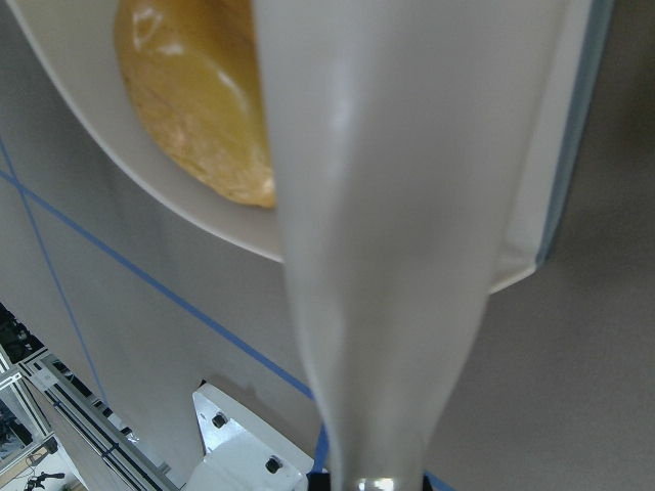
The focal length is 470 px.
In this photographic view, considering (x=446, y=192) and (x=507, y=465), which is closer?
(x=446, y=192)

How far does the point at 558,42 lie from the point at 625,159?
0.037 meters

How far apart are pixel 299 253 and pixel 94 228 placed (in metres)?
0.313

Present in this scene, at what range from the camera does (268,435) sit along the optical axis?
14.42 inches

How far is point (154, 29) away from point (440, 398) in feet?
0.468

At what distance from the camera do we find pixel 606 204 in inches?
5.42

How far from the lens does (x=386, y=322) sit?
0.462 ft

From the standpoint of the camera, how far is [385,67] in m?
0.119

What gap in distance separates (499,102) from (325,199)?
0.177 feet

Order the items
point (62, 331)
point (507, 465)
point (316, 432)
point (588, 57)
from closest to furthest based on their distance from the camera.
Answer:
1. point (588, 57)
2. point (507, 465)
3. point (316, 432)
4. point (62, 331)

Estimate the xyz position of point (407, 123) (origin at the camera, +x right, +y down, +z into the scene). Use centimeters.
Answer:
(2.1, -3.2, 12.4)

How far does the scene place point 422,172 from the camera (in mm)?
129

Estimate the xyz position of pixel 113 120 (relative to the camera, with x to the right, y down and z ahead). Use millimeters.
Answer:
(-78, -45, 171)

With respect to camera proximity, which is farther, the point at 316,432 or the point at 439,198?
the point at 316,432

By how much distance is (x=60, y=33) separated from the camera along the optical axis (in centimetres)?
16.2

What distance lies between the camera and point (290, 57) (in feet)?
0.418

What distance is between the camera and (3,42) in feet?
1.100

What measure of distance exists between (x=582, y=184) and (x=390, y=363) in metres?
0.077

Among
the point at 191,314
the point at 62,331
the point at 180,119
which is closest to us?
the point at 180,119

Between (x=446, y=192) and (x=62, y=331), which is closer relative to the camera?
(x=446, y=192)

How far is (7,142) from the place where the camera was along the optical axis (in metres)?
0.432

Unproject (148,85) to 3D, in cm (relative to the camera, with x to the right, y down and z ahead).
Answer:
(-5.9, -5.2, 15.5)

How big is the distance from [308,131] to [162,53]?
5.4cm
